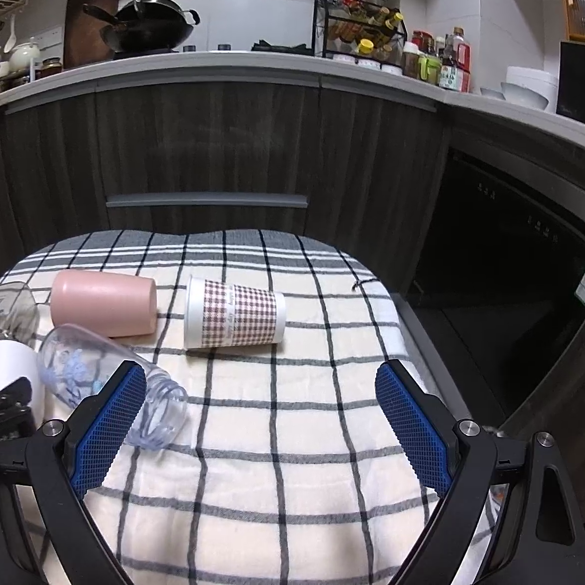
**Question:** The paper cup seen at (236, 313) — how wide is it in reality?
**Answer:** 6.0 cm

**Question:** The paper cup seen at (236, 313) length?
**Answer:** 9.5 cm

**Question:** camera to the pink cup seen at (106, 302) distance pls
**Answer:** 27.4 cm

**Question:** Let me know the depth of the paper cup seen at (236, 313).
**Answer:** 27.8 cm

